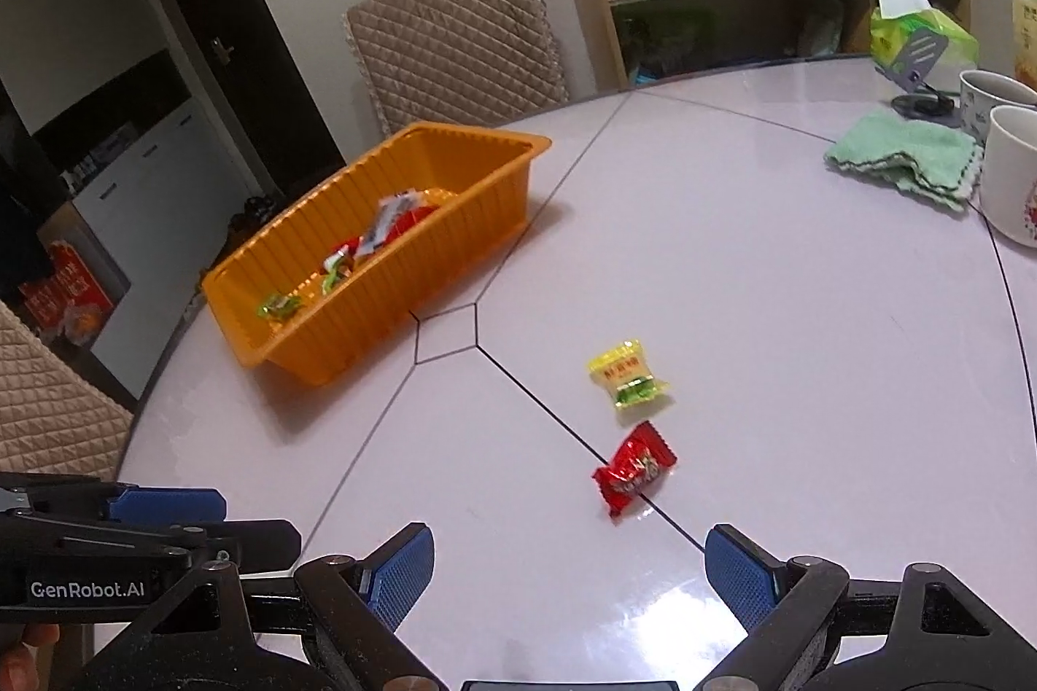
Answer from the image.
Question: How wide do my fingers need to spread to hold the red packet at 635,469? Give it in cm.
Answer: Something like 2.1 cm.

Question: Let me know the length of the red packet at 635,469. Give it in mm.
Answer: 38 mm or so.

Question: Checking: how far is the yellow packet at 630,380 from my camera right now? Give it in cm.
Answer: Maybe 28.3 cm.

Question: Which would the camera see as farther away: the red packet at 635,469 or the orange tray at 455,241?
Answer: That's the orange tray.

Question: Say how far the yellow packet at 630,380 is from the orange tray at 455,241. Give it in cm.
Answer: My estimate is 18.5 cm.

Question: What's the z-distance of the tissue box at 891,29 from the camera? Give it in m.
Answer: About 0.443 m.

